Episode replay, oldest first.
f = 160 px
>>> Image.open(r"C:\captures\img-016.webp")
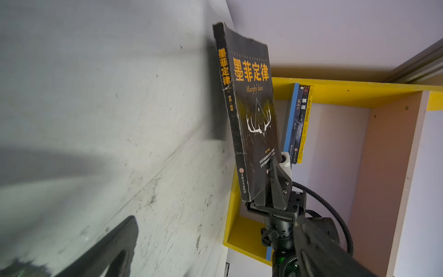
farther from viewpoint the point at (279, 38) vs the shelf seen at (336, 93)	The shelf seen at (336, 93)
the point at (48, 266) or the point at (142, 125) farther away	The point at (142, 125)
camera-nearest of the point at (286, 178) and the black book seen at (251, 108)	The black book seen at (251, 108)
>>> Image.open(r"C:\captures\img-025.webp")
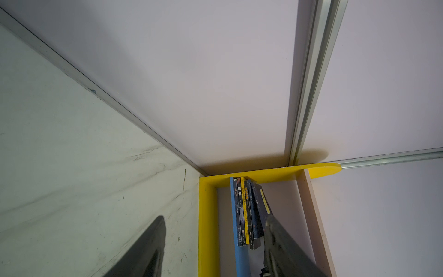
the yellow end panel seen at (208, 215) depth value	26.0 inches
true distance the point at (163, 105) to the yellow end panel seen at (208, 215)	19.2 inches
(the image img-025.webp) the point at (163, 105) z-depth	14.7 inches
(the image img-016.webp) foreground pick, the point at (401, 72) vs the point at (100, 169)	The point at (100, 169)
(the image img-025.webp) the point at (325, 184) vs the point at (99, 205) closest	The point at (99, 205)
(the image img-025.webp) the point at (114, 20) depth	8.7 inches
